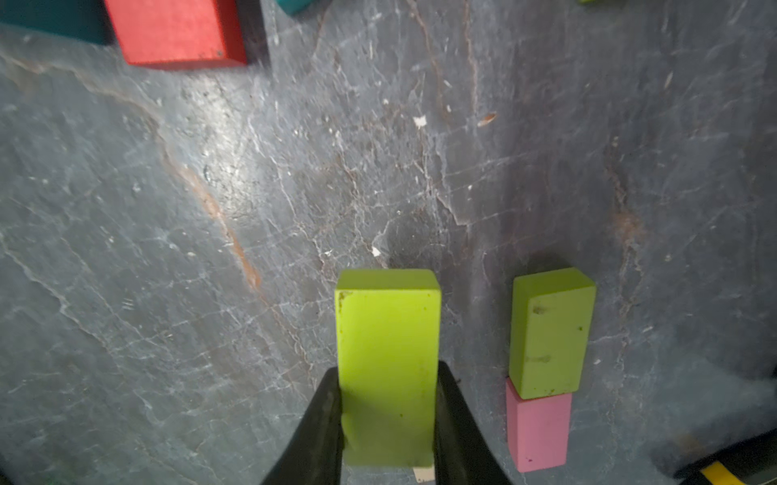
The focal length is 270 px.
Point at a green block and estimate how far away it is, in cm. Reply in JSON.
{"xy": [554, 297], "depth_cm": 11.6}
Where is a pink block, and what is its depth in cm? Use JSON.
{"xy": [538, 418], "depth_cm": 14.5}
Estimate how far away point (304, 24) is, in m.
0.088
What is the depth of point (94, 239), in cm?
11.1
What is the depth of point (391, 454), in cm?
8.7
